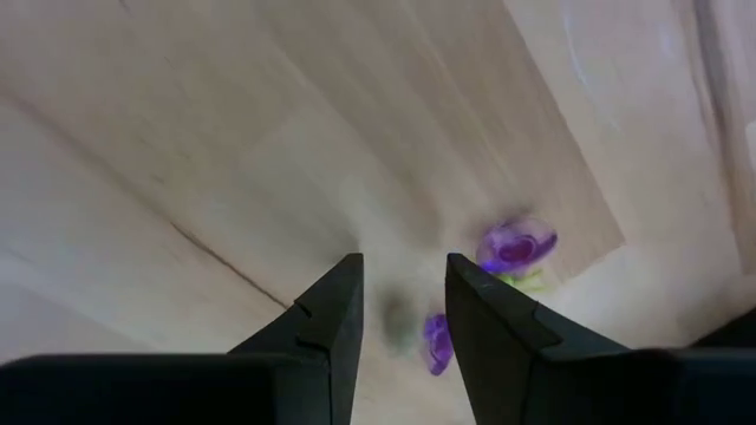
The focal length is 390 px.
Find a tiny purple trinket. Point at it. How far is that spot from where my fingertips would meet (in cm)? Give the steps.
Where the fingertips would meet: at (412, 276), depth ≈ 10.9 cm
Tiny purple trinket: at (517, 242), depth ≈ 11.5 cm
Ahead = object depth − fingertip depth = 11.5 − 10.9 = 0.6 cm
Right of the fingertips ≈ 3.2 cm
Down from the fingertips ≈ -0.9 cm
Total distance = √(ahead² + right² + down²) = √(0.6² + 3.2² + (-0.9)²) = 3.4 cm
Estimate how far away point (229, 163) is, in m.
0.092
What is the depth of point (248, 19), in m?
0.078
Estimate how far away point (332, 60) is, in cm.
8.4
